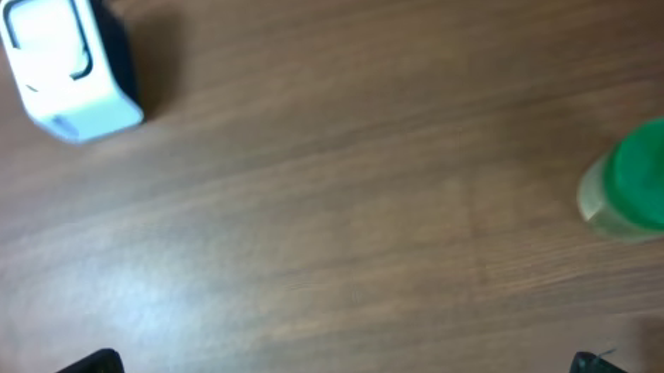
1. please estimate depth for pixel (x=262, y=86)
438 mm
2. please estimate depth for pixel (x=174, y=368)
391 mm
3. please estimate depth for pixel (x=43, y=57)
412 mm
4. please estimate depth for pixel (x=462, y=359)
338 mm
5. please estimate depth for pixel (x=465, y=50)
398 mm
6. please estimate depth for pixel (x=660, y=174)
262 mm
